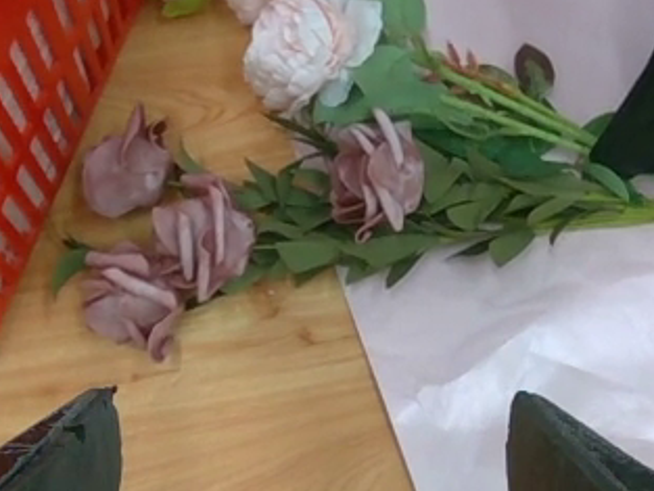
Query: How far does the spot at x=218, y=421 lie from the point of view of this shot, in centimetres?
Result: 38 centimetres
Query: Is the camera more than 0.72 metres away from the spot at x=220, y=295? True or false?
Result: false
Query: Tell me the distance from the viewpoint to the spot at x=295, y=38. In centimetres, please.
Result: 39 centimetres
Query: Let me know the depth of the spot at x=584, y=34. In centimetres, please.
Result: 45 centimetres
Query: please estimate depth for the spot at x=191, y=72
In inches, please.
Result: 18 inches
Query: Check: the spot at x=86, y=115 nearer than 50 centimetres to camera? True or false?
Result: true
